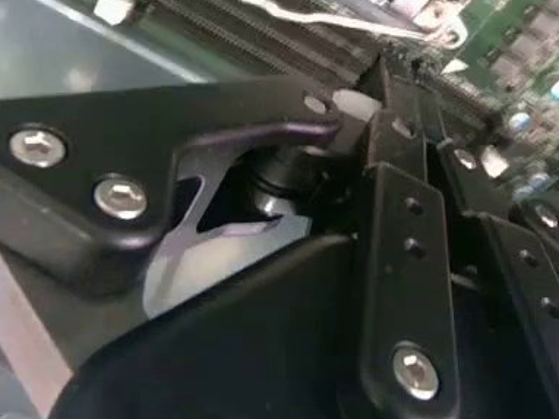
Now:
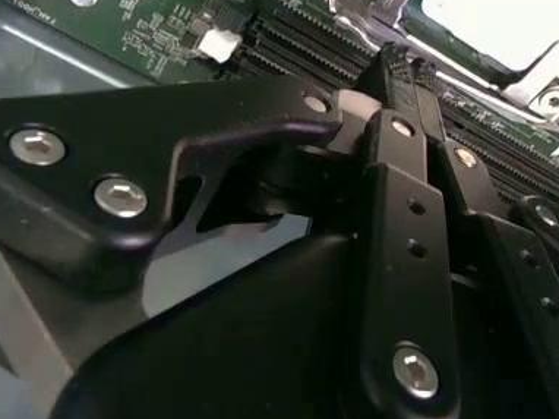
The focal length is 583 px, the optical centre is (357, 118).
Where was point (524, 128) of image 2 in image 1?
[414, 44]
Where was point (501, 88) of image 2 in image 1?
[387, 3]
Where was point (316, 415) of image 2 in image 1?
on the gripper
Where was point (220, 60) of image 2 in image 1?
out of view
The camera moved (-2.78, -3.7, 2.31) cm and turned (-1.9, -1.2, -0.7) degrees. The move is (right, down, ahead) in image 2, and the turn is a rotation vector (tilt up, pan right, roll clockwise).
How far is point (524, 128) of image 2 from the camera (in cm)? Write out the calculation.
In image 1: (414, 44)
Lens distortion: small
With the camera's turn undone = (414, 44) rotated by (1.9, 1.2, 0.7) degrees = (428, 25)
Shift in y = 25 - 128 = -103 px
Pixels from centre = 25 - 118 = -93 px
Depth = (focal length × move down - pixels from centre × move ahead) / shift = (583 × (-3.7) - (-93) × 2.31) / (-103) = (-2157.1 - (-214.83)) / (-103) = -1942.27 / (-103) = 18.9 cm
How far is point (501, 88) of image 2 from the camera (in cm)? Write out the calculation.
In image 1: (387, 3)
Lens distortion: small
With the camera's turn undone = (387, 3) rotated by (1.9, 1.2, 0.7) degrees = (401, -17)
Shift in y = -17 - 88 = -105 px
Pixels from centre = -17 - 118 = -135 px
Depth = (focal length × move down - pixels from centre × move ahead) / shift = (583 × (-3.7) - (-135) × 2.31) / (-105) = (-2157.1 - (-311.85)) / (-105) = -1845.25 / (-105) = 17.6 cm
